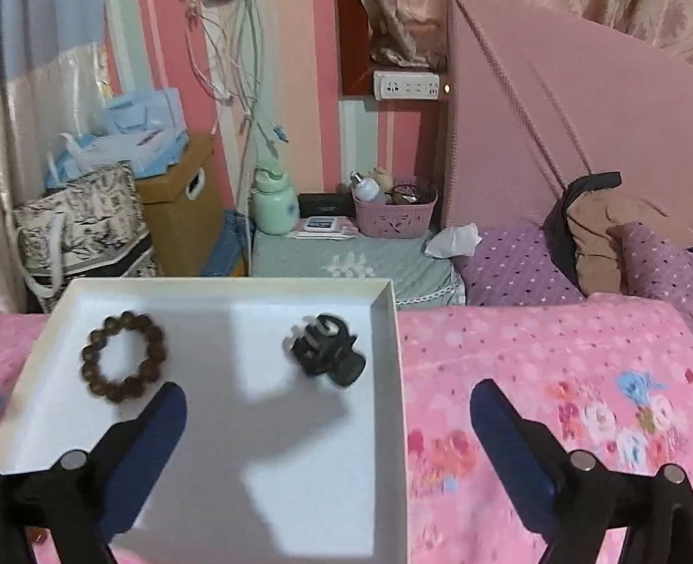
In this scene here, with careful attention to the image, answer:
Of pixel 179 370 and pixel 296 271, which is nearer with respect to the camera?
pixel 179 370

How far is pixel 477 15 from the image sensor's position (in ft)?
1.890

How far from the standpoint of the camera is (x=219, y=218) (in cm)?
92.4

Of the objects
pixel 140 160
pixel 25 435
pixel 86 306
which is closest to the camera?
pixel 25 435

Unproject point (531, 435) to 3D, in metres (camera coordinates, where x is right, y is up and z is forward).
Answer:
(0.047, -0.039, 0.081)

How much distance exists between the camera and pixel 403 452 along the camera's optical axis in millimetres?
214

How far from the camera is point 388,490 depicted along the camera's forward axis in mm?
218

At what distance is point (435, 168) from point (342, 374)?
28.87 inches

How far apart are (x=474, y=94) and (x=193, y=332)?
679 millimetres

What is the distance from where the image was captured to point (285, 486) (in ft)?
0.740

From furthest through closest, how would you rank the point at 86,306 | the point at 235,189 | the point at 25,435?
1. the point at 235,189
2. the point at 86,306
3. the point at 25,435

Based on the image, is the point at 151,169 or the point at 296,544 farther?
the point at 151,169

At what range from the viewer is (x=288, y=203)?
0.875 meters

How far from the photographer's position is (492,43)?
605mm

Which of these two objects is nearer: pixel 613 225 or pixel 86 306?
pixel 86 306

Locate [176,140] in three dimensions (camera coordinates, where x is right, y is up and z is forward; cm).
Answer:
(-38.1, 31.8, 73.7)

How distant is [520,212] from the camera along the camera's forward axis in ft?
2.677

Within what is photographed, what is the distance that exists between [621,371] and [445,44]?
2.437 ft

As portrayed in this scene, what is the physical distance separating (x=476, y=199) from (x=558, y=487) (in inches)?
31.69

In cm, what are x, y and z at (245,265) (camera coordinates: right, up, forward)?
(-24.7, 4.1, 89.2)

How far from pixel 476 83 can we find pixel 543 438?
753 mm

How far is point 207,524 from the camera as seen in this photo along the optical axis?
0.662 ft

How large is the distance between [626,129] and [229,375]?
39.77 inches
